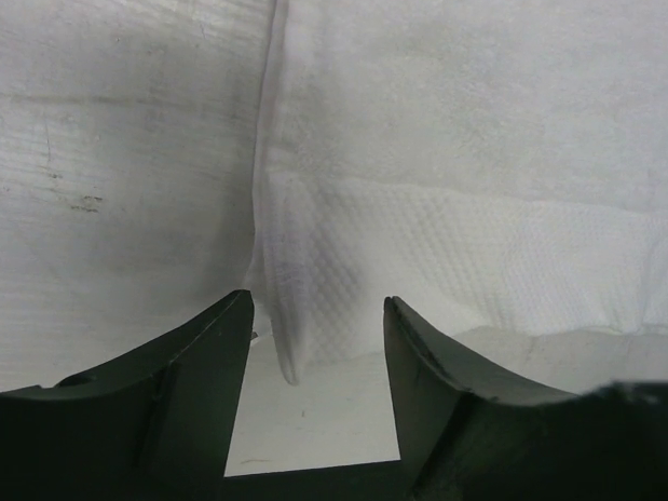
From this vantage point, how far off is point [355, 483]?
26.1 cm.

In terms of distance to the camera, which is greater: point [295, 315] or point [612, 230]?
Point [612, 230].

Tell me how far into the scene point [436, 10] sits, measured from the camera.
14.9 cm.

distance from camera to point [356, 244]?
17.1 cm.

Find the depth of point [126, 69].
12.9 cm.

Give me the range from the camera to point [204, 402].
9.6 cm.

Please estimate how far point [126, 69] lies from point [612, 230].
24.1 cm.

Determine the distance from point [356, 244] to point [295, 315].
3.7 cm.

